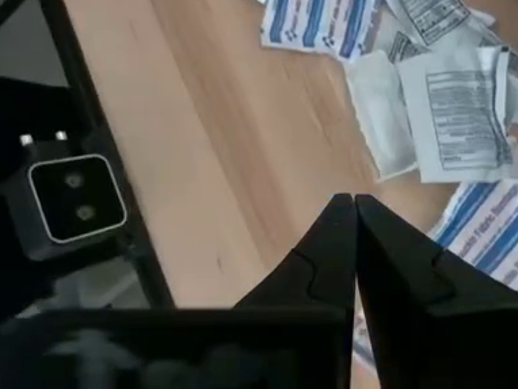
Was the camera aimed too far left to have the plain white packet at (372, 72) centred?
yes
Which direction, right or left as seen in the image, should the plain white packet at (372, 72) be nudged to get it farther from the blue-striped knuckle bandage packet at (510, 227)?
left
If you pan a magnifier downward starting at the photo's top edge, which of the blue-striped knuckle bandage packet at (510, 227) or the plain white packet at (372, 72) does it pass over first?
the plain white packet
